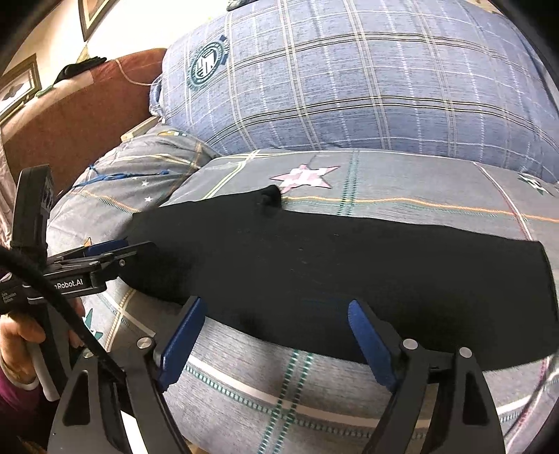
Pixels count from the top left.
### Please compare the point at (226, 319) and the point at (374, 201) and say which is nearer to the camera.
That's the point at (226, 319).

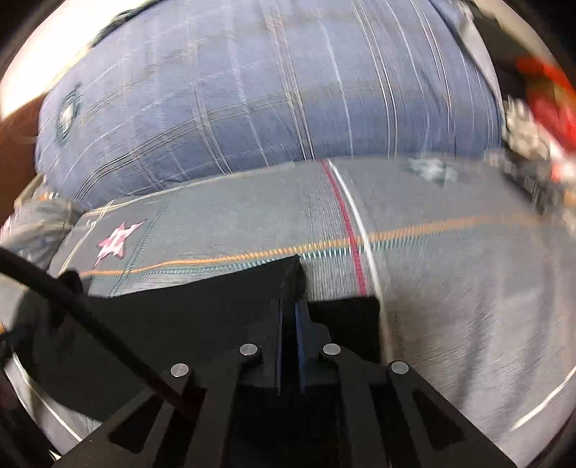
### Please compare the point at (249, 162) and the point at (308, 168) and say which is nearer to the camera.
That's the point at (308, 168).

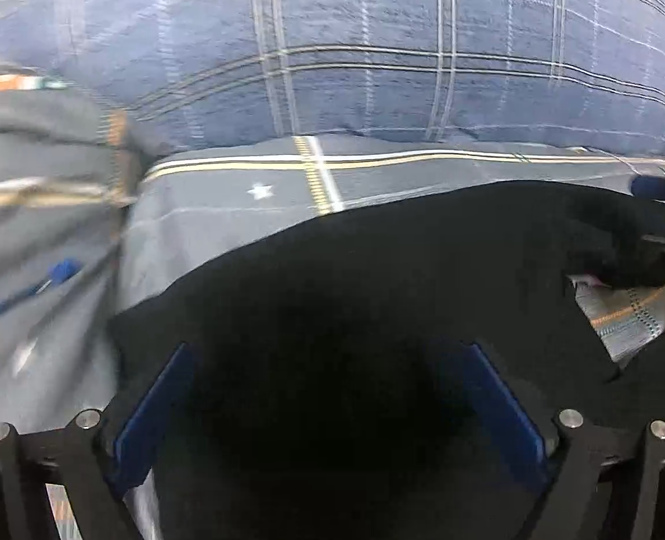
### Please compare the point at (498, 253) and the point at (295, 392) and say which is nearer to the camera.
That's the point at (295, 392).

